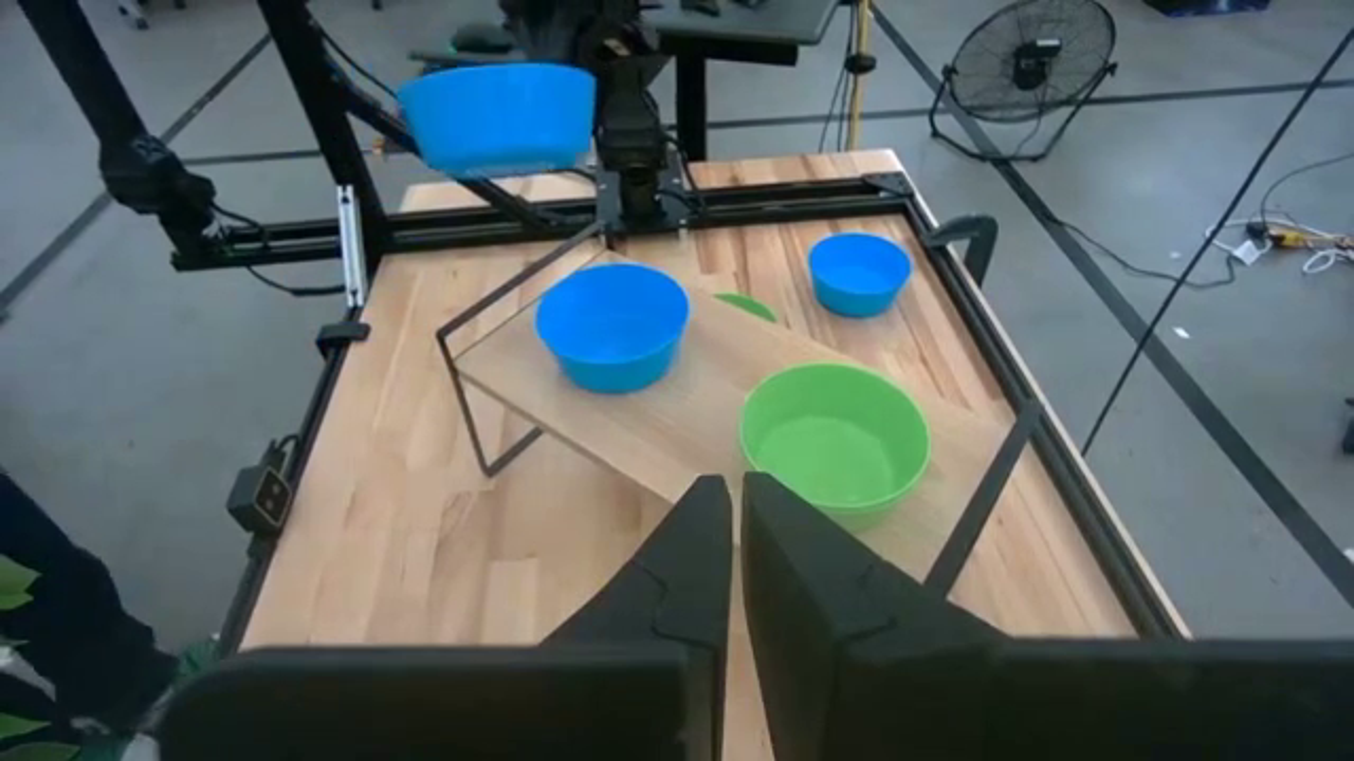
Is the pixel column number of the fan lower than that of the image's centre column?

no

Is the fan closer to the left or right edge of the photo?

right

